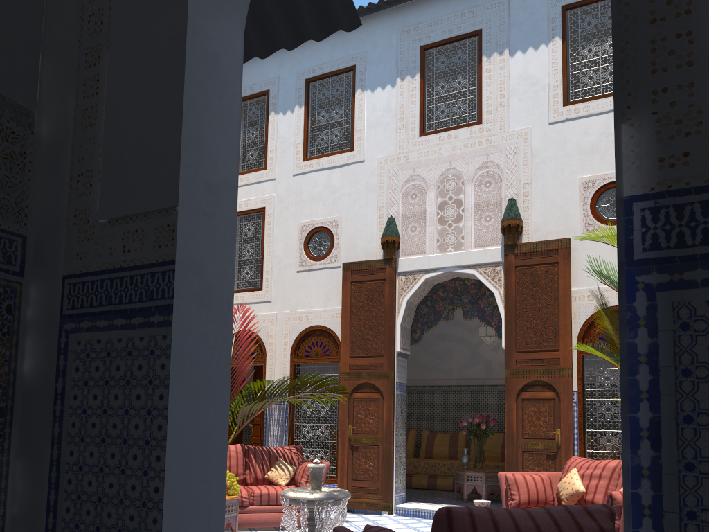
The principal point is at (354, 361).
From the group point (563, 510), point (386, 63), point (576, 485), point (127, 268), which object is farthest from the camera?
point (386, 63)

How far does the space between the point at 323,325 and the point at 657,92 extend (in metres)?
5.66

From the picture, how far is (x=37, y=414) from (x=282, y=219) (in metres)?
5.74

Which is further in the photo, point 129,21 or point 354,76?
point 354,76

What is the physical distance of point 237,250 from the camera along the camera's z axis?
7222mm

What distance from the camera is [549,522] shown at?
162 centimetres

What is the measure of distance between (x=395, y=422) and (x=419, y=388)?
8.06 feet

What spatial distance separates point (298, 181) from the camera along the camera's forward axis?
6761 mm

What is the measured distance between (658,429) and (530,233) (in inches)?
199

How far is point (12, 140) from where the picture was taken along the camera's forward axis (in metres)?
1.37

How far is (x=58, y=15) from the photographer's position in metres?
1.44

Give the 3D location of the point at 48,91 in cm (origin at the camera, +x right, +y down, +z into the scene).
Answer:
(-72, -64, 143)

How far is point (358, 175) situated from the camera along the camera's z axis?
6408 millimetres

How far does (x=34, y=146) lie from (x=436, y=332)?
7114 millimetres

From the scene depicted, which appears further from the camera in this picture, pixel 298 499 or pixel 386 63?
pixel 386 63

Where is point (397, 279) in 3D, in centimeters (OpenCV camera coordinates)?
(43, -82, 607)

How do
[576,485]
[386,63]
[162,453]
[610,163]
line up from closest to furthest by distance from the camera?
[162,453], [576,485], [610,163], [386,63]

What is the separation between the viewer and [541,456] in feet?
17.1

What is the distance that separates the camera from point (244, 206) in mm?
7074

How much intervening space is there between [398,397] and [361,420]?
44 cm

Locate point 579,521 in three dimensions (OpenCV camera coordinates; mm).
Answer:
(612, 433, 1647)

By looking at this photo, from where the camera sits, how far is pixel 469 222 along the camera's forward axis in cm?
578

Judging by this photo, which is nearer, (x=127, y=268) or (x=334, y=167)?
(x=127, y=268)
